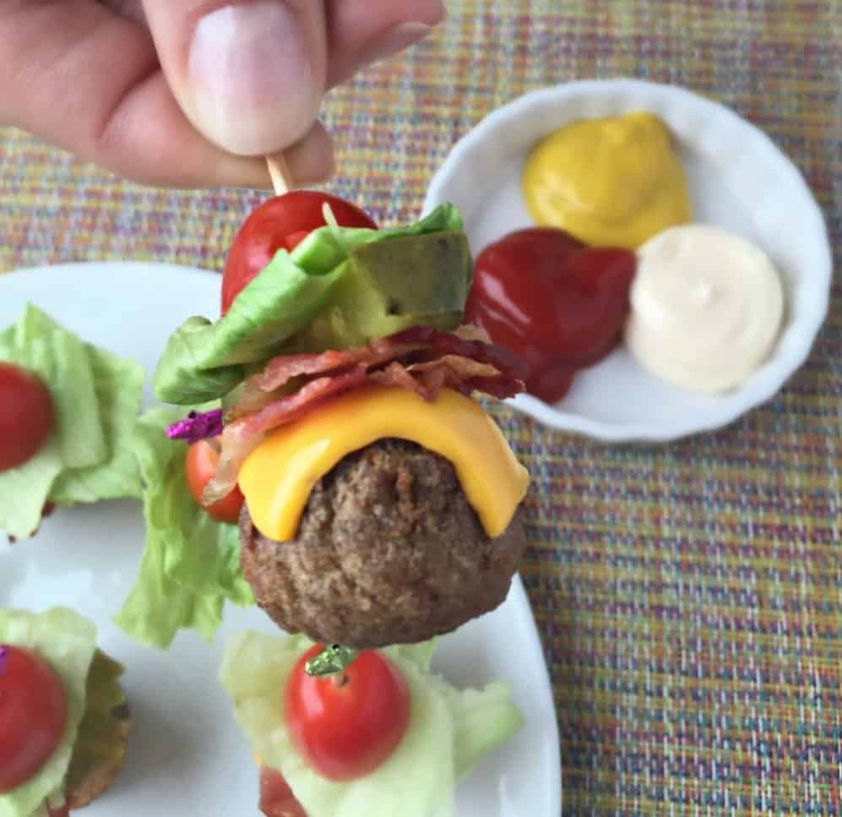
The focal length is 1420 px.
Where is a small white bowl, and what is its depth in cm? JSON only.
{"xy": [718, 198], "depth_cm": 33.5}
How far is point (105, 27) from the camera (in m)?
0.26
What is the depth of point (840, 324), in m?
0.32
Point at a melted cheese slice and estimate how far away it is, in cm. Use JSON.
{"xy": [368, 423], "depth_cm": 17.7}
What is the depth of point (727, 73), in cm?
35.1
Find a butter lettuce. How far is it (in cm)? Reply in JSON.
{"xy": [270, 311], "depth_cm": 17.2}
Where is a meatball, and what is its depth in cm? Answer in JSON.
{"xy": [382, 553], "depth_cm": 17.7}
